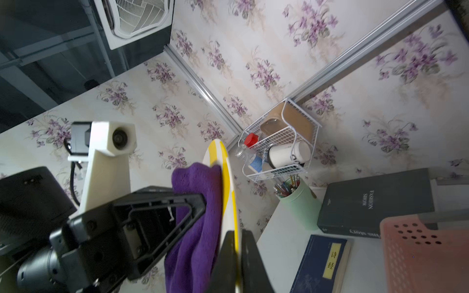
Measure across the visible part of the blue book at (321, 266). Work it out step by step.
Actual size ≈ 12.8 cm
Opposite edges: (301, 261), (344, 272)
Size in the image = √((344 − 301)² + (272 − 261)²) = 44 px
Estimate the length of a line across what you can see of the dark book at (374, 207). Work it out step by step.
Actual size ≈ 17.1 cm
Opposite edges: (369, 177), (379, 237)
Size in the image = √((379 − 369)² + (237 − 177)²) = 61 px
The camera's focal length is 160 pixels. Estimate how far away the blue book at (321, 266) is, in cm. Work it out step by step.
Depth = focal length × actual size / size in the image = 160 × 12.8 / 44 = 46.5 cm
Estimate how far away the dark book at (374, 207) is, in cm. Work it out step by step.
Depth = focal length × actual size / size in the image = 160 × 17.1 / 61 = 44.9 cm
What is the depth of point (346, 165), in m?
0.615
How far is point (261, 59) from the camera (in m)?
0.578
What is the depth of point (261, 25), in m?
0.512
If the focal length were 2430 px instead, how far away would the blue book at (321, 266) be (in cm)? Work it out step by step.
Depth = focal length × actual size / size in the image = 2430 × 12.8 / 44 = 706.9 cm
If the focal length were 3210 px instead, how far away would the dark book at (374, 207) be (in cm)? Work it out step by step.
Depth = focal length × actual size / size in the image = 3210 × 17.1 / 61 = 899.9 cm
